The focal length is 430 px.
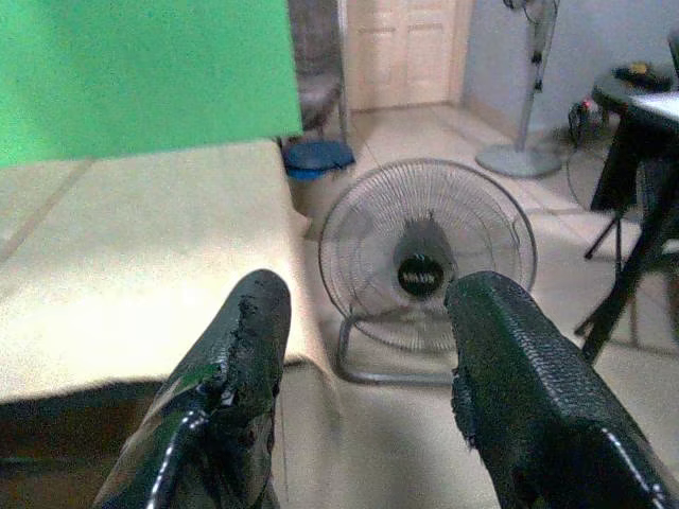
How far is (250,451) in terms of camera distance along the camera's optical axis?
6.8 centimetres

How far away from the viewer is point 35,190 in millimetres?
459

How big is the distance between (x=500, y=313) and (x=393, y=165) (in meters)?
0.79

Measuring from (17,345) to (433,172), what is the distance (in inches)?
27.82

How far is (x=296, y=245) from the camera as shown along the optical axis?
1.213 ft

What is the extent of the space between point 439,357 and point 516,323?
106.0cm

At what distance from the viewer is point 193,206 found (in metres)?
0.41

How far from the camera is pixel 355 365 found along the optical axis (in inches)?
42.44

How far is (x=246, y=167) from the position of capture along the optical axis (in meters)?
0.47

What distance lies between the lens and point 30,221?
406mm

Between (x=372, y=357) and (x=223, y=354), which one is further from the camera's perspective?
(x=372, y=357)

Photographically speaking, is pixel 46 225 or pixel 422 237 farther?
pixel 422 237

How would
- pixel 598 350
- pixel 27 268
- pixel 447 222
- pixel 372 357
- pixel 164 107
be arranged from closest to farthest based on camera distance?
pixel 27 268, pixel 164 107, pixel 598 350, pixel 447 222, pixel 372 357

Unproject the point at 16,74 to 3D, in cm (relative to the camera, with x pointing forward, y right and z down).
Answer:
(45.8, -34.5, -18.7)

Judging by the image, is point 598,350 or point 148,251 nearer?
point 148,251

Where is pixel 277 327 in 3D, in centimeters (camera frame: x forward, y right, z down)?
(8.9, -1.3, 1.6)

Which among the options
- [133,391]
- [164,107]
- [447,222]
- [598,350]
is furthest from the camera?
[447,222]

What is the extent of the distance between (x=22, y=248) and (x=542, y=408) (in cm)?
42.9

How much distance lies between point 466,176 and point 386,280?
283 millimetres

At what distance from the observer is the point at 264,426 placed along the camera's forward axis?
2.83 inches

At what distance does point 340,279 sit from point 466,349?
863 millimetres

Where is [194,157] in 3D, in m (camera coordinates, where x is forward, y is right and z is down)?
(0.498, -0.168, -0.107)

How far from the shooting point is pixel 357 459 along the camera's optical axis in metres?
0.88
